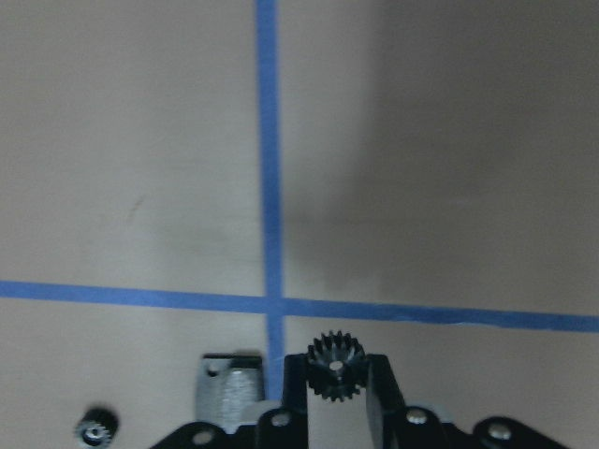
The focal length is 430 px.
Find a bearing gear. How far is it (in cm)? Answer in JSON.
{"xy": [338, 364], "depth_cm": 15.4}
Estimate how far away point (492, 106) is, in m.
0.21
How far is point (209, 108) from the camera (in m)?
0.21
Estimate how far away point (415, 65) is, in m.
0.20
